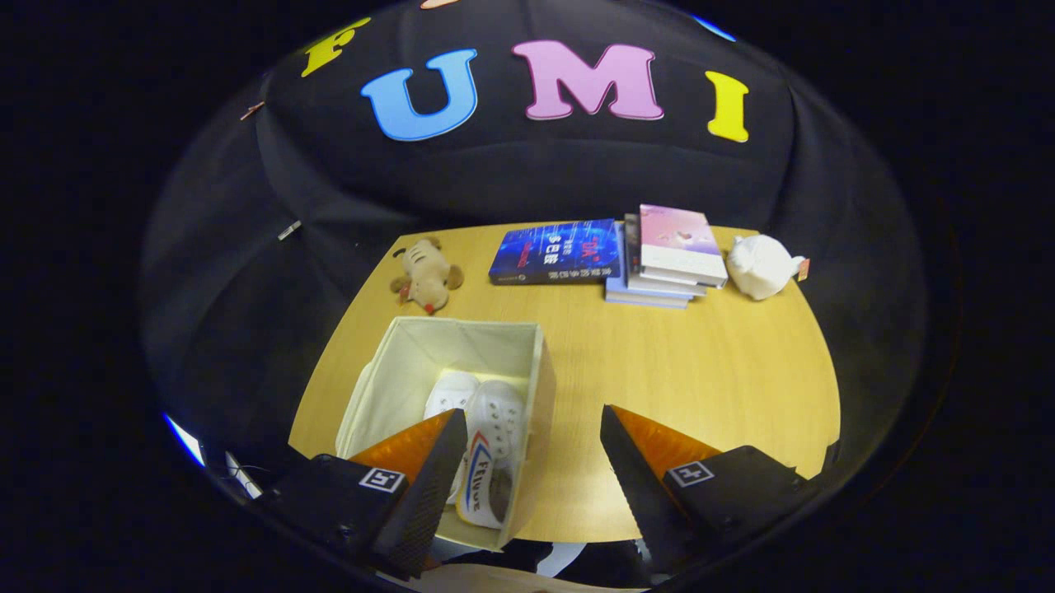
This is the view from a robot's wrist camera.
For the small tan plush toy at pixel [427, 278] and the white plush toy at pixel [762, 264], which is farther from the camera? The small tan plush toy
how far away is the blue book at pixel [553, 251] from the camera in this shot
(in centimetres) 53.7 cm
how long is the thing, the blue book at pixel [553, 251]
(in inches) 10.3 in
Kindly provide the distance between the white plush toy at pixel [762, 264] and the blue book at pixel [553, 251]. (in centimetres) 43.6 cm
